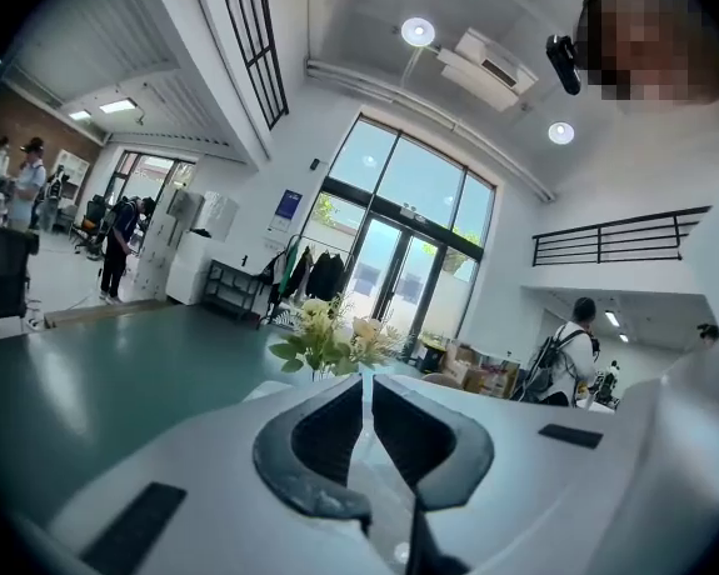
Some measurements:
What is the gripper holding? Nothing
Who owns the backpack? The photo can't show who owns the backpack.
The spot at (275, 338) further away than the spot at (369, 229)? No.
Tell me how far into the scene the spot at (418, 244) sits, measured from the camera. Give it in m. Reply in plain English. Around 3.47 meters.
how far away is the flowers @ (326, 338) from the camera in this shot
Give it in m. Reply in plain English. Estimated at 0.30 meters.
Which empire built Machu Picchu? The Inca Empire built Machu Picchu.
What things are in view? In view are a gripper, a green surface, flowers, hanging clothes, glass doors, boxes, black railings, ceiling lights and several people.
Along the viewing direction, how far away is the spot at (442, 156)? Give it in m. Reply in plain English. The camera is 3.44 meters from the spot at (442, 156).
